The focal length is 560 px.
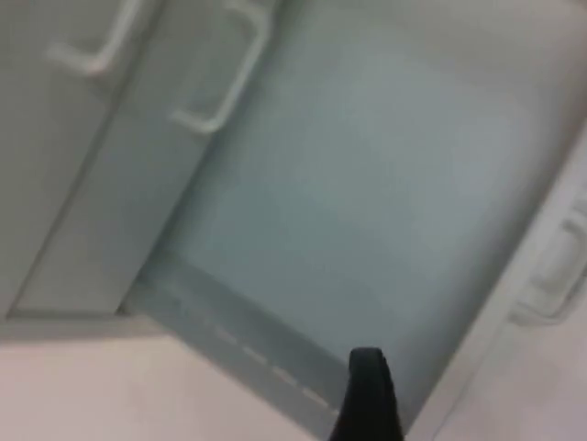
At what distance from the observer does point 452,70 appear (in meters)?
0.385

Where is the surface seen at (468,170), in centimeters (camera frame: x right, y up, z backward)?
(11.2, 3.9, -37.0)

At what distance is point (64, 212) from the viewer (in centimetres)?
24.9

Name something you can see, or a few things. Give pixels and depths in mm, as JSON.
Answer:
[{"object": "open drawer", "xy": [367, 202], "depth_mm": 392}]

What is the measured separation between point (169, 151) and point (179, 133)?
1.0cm

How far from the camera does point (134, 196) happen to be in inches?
11.09

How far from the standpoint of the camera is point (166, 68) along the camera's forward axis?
0.255 metres

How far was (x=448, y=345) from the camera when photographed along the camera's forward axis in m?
0.355

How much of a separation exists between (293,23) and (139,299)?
7.30 inches

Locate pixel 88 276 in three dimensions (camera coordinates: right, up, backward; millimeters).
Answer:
(-105, -23, -286)

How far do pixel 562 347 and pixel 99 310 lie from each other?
265 millimetres

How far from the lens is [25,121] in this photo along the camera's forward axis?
21.0cm

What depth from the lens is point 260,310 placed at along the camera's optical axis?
0.406m

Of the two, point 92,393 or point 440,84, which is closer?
point 440,84

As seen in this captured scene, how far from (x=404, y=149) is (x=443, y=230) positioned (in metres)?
0.063

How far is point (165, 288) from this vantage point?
355 mm
